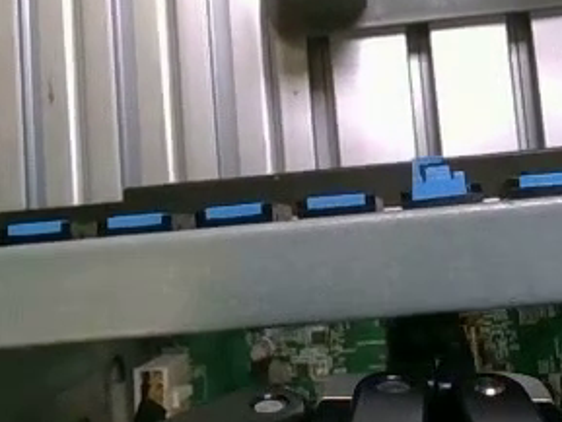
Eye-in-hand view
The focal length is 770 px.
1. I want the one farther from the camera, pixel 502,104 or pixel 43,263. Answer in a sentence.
Pixel 502,104 is further away.
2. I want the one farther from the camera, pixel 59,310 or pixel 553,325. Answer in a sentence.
Pixel 553,325 is further away.
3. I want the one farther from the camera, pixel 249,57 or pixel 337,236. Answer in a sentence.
Pixel 249,57 is further away.
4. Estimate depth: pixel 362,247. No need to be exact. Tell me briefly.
12 cm.
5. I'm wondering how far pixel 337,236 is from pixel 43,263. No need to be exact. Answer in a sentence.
I get 5 cm.
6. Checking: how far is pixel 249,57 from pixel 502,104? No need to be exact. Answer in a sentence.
My estimate is 10 cm.
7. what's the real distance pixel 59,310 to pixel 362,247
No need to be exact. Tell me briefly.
Estimated: 5 cm.
